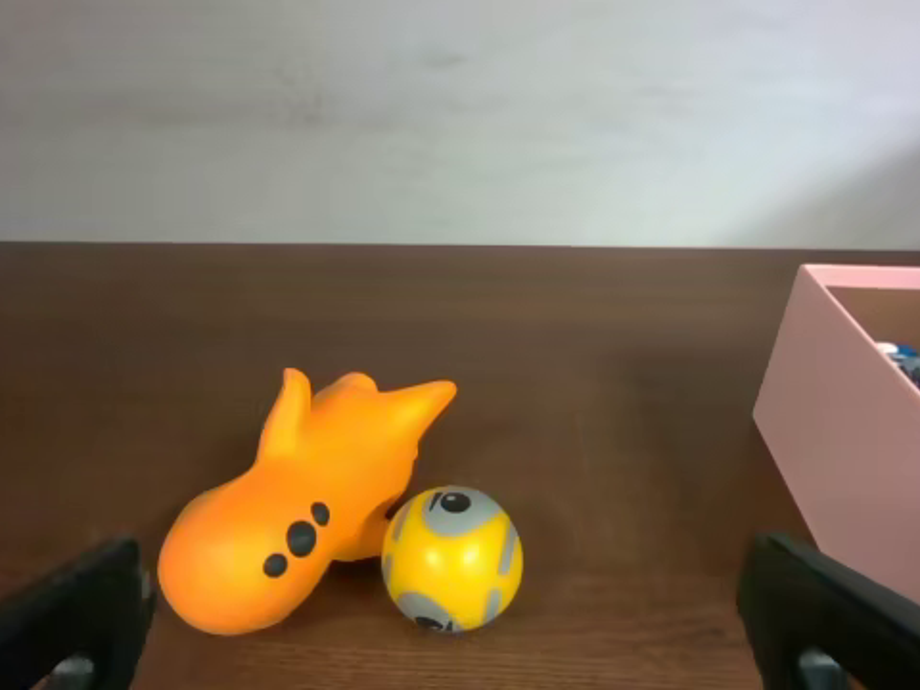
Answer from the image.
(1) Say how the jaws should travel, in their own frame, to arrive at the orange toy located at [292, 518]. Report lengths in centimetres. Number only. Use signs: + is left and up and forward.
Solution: [6.1, -9.6, 11.9]
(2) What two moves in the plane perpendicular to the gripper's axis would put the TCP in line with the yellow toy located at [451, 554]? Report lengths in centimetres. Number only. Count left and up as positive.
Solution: [-0.1, -10.5]
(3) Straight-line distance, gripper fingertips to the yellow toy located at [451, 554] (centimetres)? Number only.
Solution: 15.2
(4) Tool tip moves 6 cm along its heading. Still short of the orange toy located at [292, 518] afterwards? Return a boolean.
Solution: True
